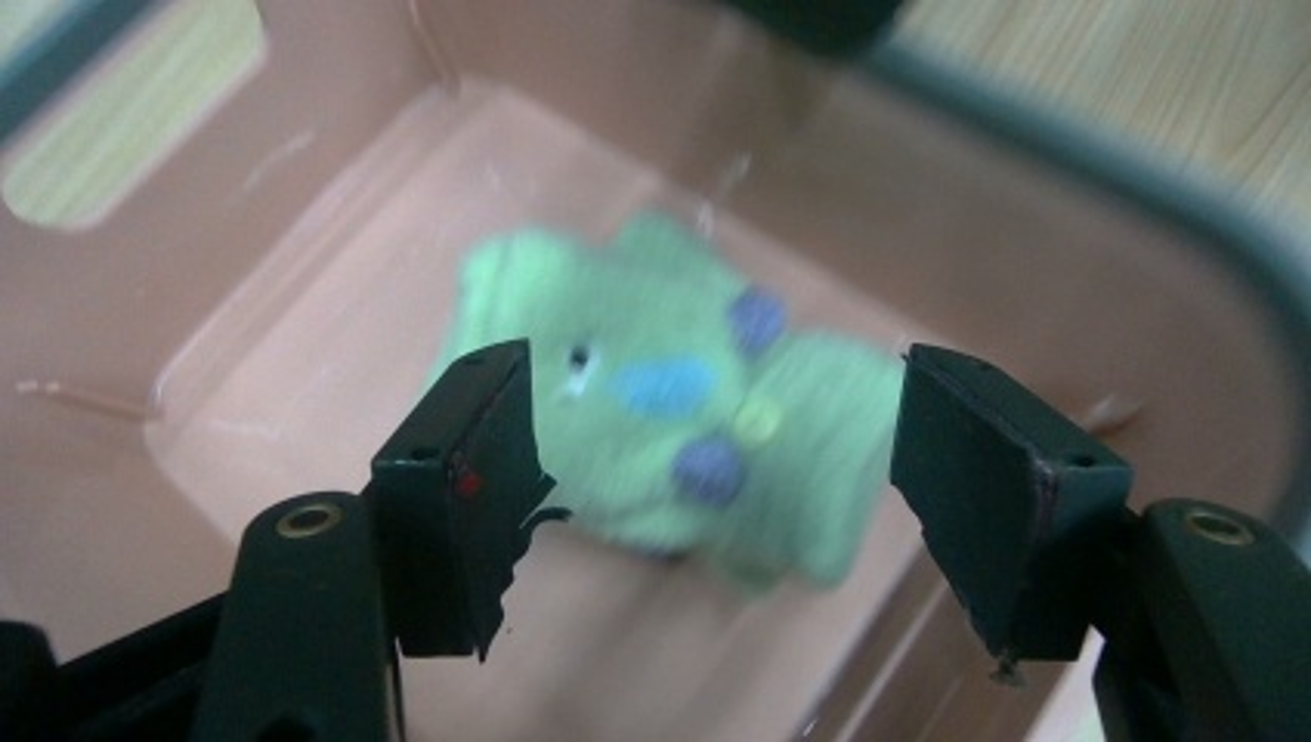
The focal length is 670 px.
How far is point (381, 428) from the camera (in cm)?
20.8
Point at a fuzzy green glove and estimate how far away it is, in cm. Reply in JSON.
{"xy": [715, 418], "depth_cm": 15.0}
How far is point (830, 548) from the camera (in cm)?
15.0
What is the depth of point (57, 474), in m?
0.173
